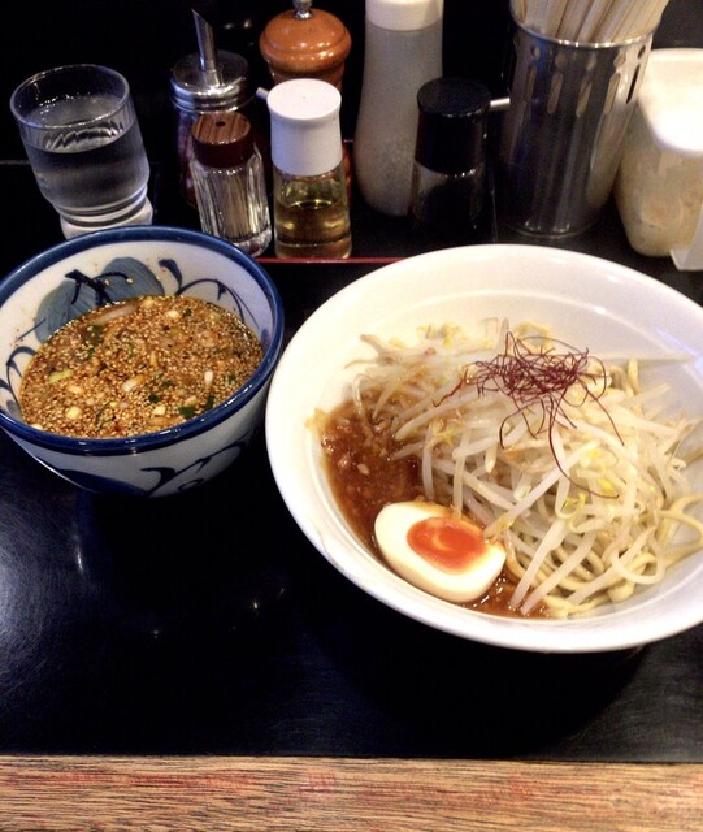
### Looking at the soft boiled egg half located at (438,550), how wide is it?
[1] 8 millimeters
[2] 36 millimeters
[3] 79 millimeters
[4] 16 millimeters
2

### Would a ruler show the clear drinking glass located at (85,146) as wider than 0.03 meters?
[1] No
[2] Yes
2

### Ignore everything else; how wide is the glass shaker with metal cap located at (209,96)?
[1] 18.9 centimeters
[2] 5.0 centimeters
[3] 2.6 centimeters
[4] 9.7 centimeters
2

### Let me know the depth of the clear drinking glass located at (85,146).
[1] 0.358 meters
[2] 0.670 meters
2

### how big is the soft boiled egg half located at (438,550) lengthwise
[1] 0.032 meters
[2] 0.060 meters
2

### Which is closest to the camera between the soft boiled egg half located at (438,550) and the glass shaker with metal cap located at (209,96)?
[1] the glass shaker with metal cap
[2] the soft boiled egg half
2

